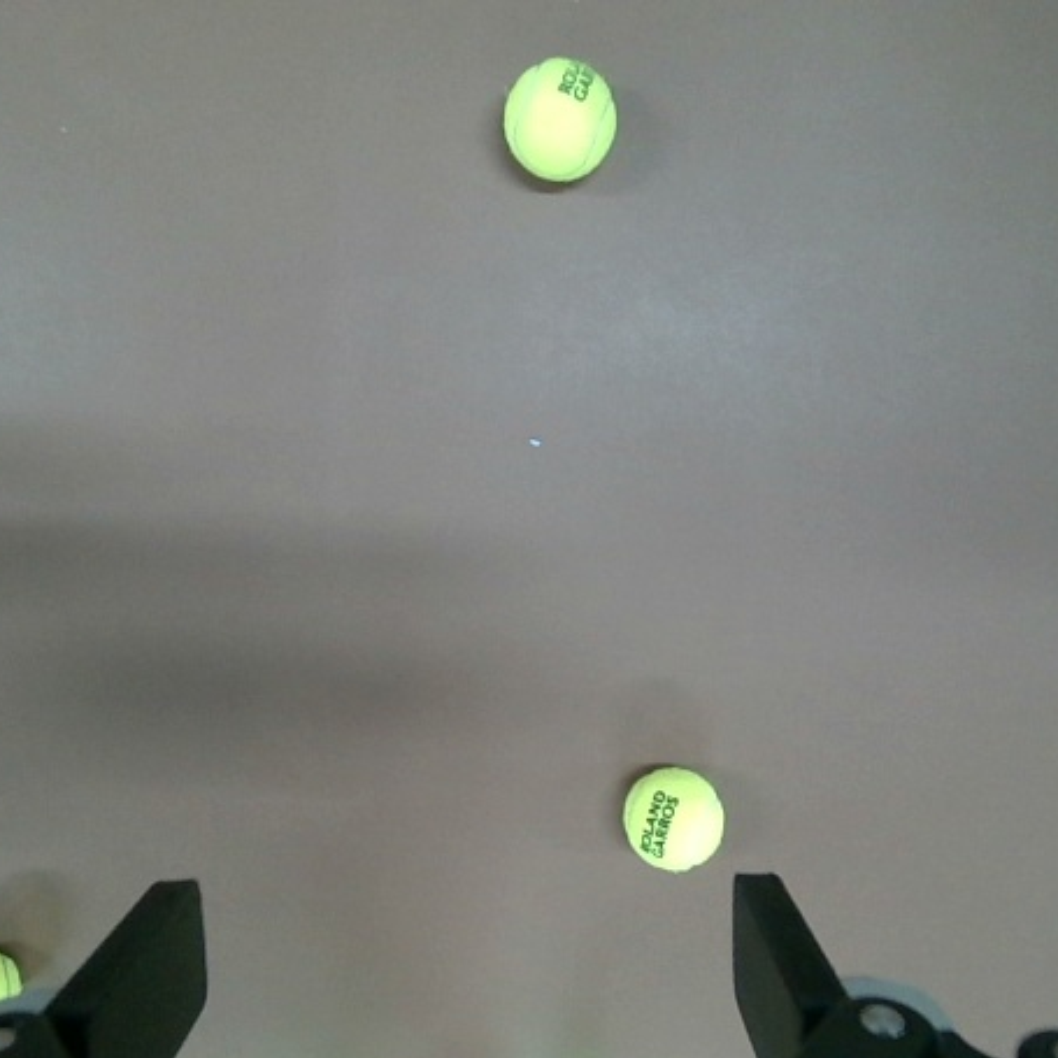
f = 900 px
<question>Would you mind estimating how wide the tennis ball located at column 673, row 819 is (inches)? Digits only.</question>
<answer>3</answer>
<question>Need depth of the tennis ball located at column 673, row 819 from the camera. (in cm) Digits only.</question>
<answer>60</answer>
